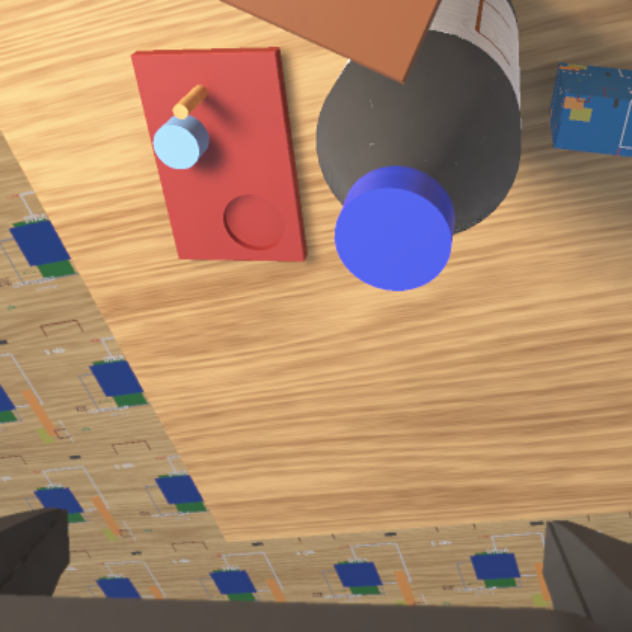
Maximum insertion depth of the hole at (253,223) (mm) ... 4mm
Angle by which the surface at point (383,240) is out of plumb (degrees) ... 90 deg
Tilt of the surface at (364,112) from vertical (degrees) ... 27 deg
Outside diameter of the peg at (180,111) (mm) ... 7mm
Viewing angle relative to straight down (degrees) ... 38 deg
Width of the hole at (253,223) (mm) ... 34mm
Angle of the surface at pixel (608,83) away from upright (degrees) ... 0 deg
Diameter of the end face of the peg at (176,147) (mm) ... 24mm
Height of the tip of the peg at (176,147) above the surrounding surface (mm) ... 15mm
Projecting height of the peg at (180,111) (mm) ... 28mm
